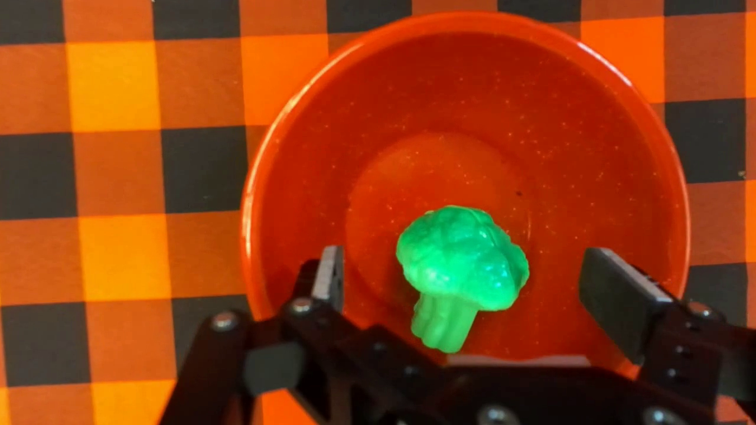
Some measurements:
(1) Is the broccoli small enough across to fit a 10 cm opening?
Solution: Yes.
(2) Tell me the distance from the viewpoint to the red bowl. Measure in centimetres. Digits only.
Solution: 19.6
